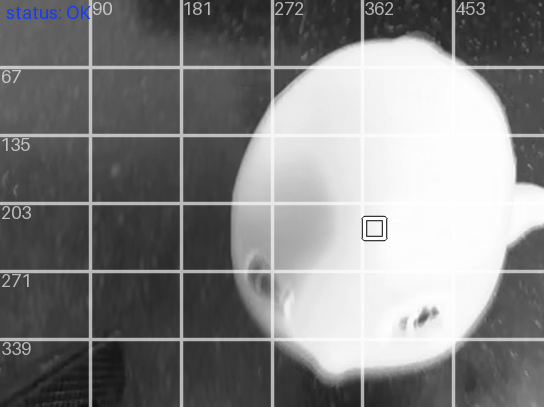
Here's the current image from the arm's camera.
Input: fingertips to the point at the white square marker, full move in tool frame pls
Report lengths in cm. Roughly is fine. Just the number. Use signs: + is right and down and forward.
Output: (+1, -4, +0)
